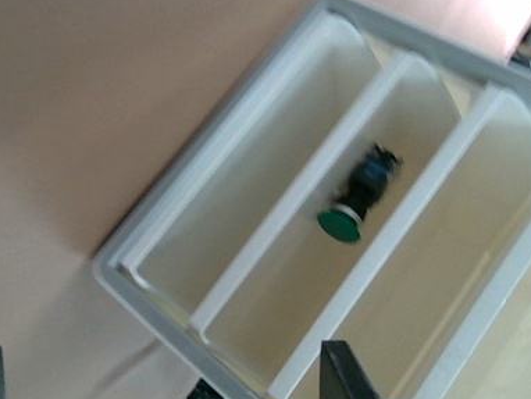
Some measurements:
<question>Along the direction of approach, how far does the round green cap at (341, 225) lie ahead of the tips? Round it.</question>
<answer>27 centimetres</answer>
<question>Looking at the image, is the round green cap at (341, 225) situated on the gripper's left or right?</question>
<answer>Right</answer>
